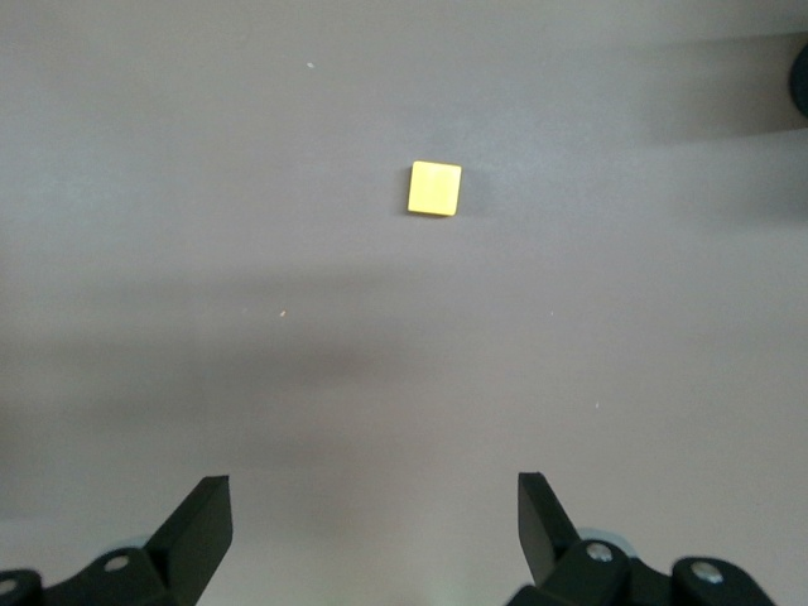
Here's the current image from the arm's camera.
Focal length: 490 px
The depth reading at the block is 52cm.
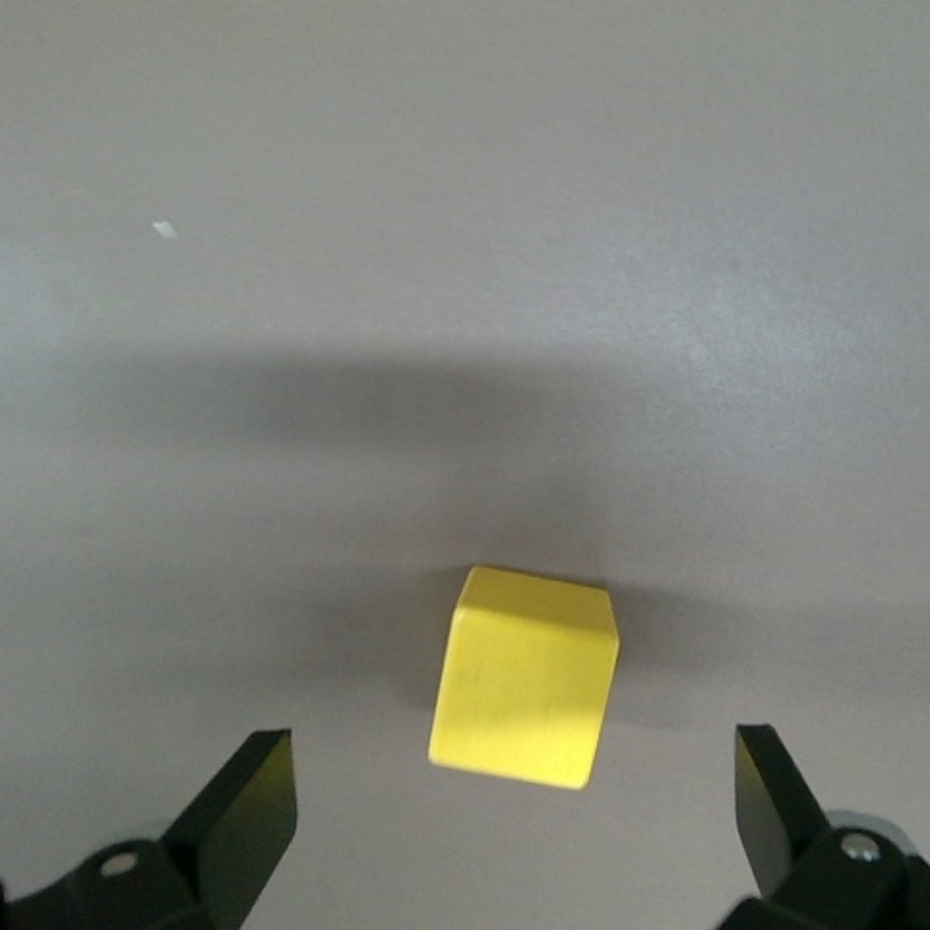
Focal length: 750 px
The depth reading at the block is 22cm.
